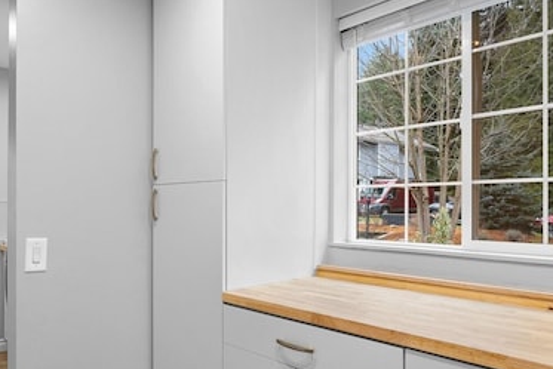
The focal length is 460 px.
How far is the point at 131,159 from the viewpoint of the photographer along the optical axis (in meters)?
2.17

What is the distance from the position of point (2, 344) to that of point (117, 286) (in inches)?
92.3

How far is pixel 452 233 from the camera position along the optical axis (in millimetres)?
2171

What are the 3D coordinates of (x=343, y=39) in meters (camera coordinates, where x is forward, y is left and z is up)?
(2.49, -0.33, 0.74)

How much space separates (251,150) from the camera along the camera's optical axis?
1992 millimetres

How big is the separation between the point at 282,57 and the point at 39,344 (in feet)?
5.50

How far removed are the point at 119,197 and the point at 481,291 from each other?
1601mm

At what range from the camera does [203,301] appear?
191 cm

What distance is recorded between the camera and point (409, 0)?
2258 mm

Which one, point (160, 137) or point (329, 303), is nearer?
point (329, 303)

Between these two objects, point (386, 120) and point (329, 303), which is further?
point (386, 120)

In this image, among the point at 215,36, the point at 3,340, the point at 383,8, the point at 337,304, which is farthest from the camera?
the point at 3,340

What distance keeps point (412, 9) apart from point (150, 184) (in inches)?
58.0

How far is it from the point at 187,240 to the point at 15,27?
113cm

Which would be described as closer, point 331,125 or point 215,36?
point 215,36

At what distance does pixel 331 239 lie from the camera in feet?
7.93

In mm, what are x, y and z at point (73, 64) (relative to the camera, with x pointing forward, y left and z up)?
(1986, 906, 532)

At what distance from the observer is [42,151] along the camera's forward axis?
186cm

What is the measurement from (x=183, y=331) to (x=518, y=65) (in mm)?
1801

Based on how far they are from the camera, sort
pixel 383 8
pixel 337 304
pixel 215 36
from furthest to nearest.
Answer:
pixel 383 8, pixel 215 36, pixel 337 304

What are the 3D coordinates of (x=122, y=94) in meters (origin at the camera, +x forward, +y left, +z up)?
(2.16, 0.74, 0.43)

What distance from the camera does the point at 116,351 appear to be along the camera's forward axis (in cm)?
203

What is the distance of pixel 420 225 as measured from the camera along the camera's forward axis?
7.54 ft
